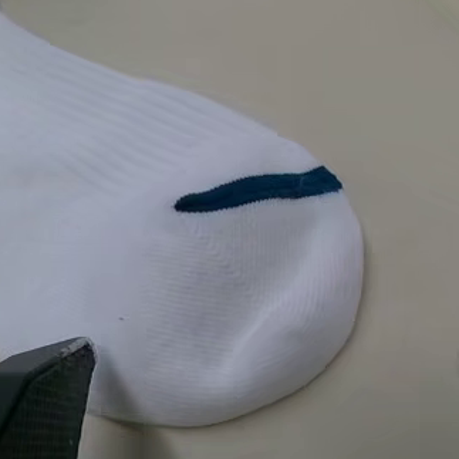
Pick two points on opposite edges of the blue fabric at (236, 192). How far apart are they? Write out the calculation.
Actual size: about 4.0 cm
Endpoints: (177, 202), (336, 178)
Size in pixels = sqrt((336 - 177)^2 + (202 - 178)^2) = 161 px
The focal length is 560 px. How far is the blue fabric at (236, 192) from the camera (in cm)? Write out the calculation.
Distance = focal length * actual size / size in pixels = 560 * 4.0 / 161 = 13.9 cm
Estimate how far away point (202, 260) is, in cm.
12.7
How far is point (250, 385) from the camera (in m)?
0.115
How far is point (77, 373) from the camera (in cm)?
9.5
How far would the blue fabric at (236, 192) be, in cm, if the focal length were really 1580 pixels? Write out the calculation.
Distance = focal length * actual size / size in pixels = 1580 * 4.0 / 161 = 39.3 cm
